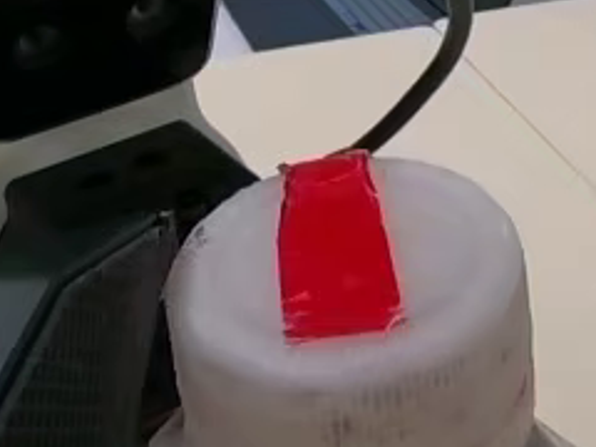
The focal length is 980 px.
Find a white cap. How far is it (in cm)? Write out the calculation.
Location: (356, 433)
Edge pixels: (177, 375), (531, 325)
Size in the image = √((531 − 177)² + (375 − 325)²) = 358 px
Physical size ≈ 3.5 cm
Depth = focal length × physical size / size in the image = 980 × 3.5 / 358 = 9.6 cm
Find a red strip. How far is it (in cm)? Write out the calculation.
Location: (334, 254)
Edge pixels: (279, 254), (385, 239)
Size in the image = √((385 − 279)² + (254 − 239)²) = 107 px
Physical size ≈ 1.1 cm
Depth = focal length × physical size / size in the image = 980 × 1.1 / 107 = 10.1 cm
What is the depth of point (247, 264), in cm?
10.3
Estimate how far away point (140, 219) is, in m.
0.091
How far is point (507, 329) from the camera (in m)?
0.092
